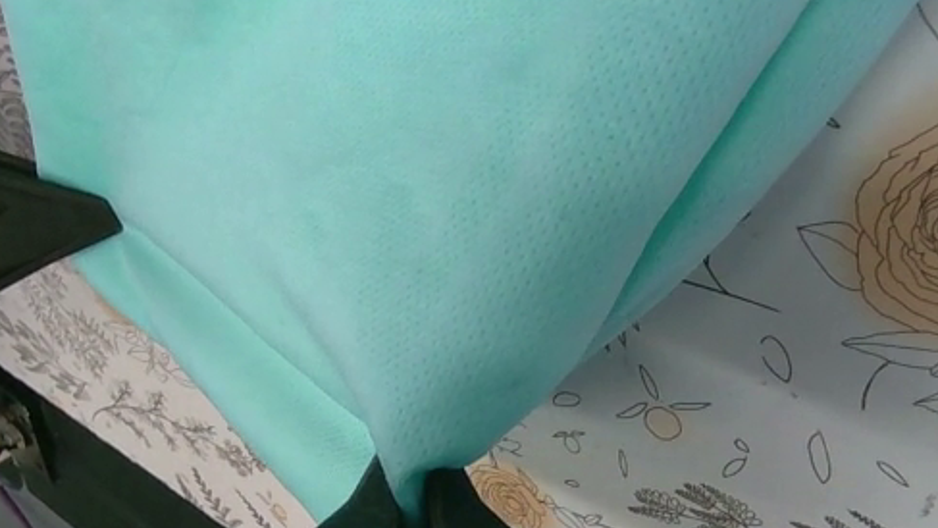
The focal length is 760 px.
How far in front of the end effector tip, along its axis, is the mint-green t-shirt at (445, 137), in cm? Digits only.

4

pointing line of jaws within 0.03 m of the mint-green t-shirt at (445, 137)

No.

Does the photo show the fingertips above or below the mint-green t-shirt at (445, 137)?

Below.

